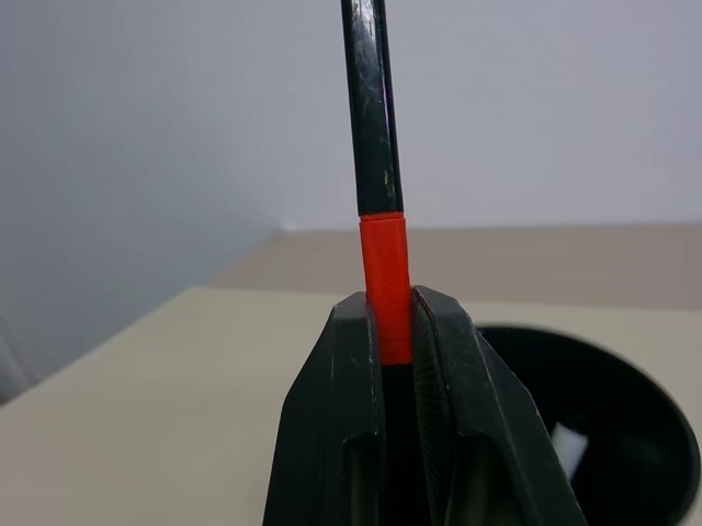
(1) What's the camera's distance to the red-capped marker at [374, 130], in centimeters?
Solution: 9.2 cm
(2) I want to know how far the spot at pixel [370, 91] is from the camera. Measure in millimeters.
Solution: 91 mm
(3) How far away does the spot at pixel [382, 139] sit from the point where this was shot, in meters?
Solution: 0.092 m
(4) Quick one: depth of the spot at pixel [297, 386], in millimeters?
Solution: 66 mm
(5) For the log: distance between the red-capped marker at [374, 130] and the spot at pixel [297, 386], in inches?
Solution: 2.2 in
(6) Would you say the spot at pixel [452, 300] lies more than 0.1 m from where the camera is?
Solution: No
